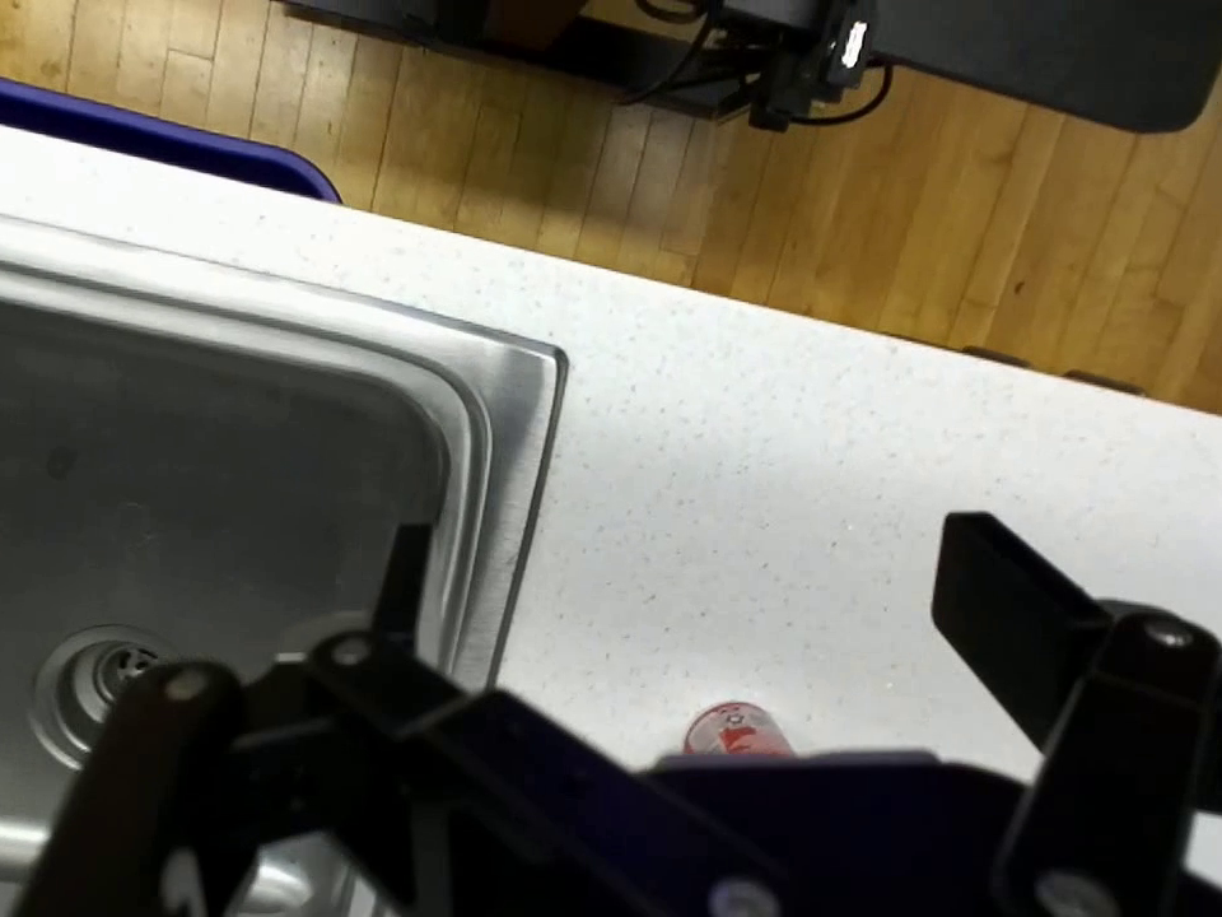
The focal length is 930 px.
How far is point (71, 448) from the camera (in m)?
0.59
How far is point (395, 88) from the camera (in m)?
1.25
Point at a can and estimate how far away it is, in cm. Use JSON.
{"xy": [733, 727], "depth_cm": 50.8}
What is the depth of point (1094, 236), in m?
1.39
